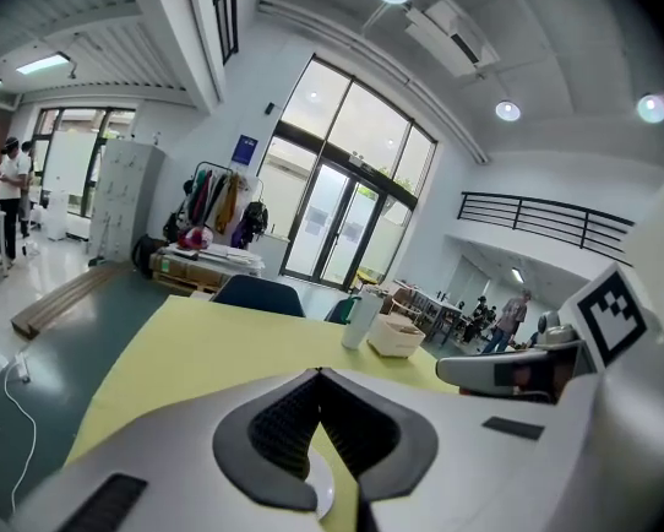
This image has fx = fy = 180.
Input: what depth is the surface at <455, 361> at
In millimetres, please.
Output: 149 mm
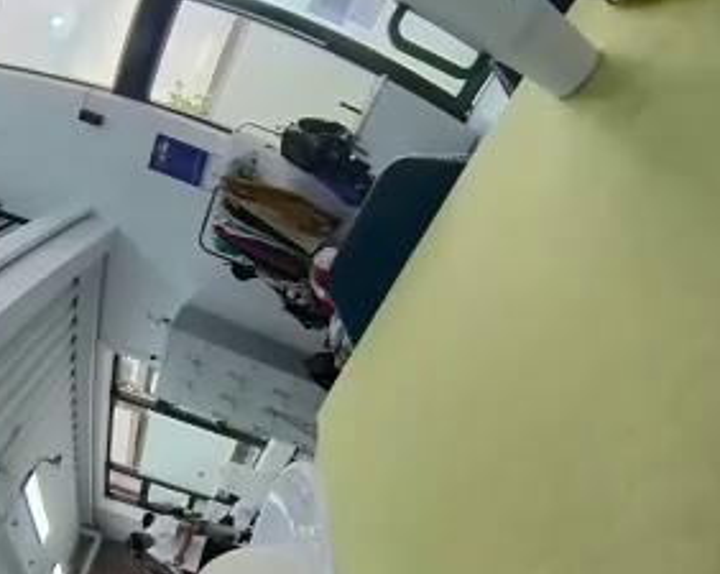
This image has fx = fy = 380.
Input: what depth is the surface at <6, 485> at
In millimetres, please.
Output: 2211 mm
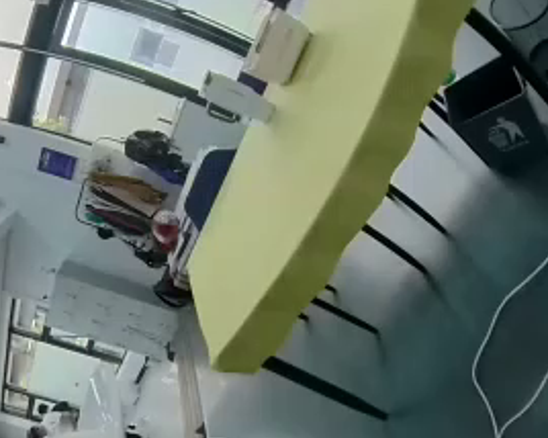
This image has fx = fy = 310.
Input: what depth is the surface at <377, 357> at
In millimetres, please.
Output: 1238 mm
